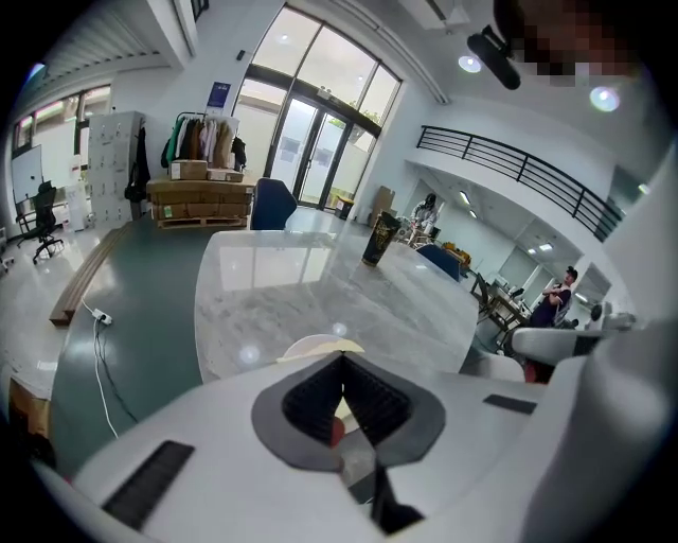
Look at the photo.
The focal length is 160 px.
### Camera-to-marble table at pixel (x=317, y=281) range?
The camera is 40.1 centimeters from the marble table at pixel (x=317, y=281).

### what is distance of the white plate at pixel (x=301, y=345) to the camera
24.0 centimeters, roughly.

### For this image, determine the depth of the spot at (x=237, y=333).
Estimated at 22.0 centimeters.

### Do you think the spot at (x=475, y=283) or the spot at (x=328, y=210) is closer to the camera?
That's the spot at (x=475, y=283).

### At what distance from the camera does the spot at (x=448, y=219) appear?
610.6 centimeters or so.

### Is the gap between the camera and the spot at (x=390, y=133) smaller than 530 centimeters? True or false?
True

### Please tell me the depth of the spot at (x=359, y=238) as seen from the camera.
The camera is 80.3 centimeters from the spot at (x=359, y=238).

